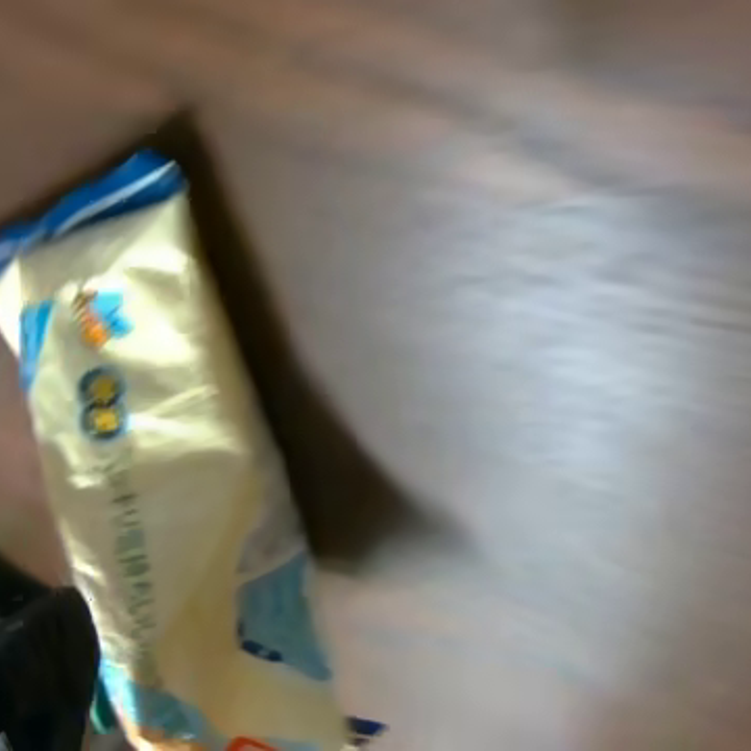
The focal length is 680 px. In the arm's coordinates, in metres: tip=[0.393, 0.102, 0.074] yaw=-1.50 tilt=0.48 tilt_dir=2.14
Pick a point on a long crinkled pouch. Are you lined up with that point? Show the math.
Long crinkled pouch: at (153, 480)
Going straight down, the gripper lands at: (577, 316)
Error right in the picture ≈ -0.099 m
Error up in the picture ≈ -0.052 m
Picture right, in the arm's axes = (cos(yaw), sin(yaw)) = (cos(-1.50), sin(-1.50)) = (0.071, -0.997)
Picture up, in the arm's axes = (-sin(yaw), cos(yaw)) = (0.997, 0.071)
Move = error right × picture right + error up × picture up = -0.099 × (0.071, -0.997) + (-0.052) × (0.997, 0.071) = (-0.059, 0.095) m
Goal = tip + move = (0.393, 0.102) + (-0.059, 0.095) = (0.334, 0.197) m
Distance to move = √((-0.059)² + 0.095²) = 0.112 m
Lined up (within 0.02 m)? 0.112 ≥ 0.02, so no
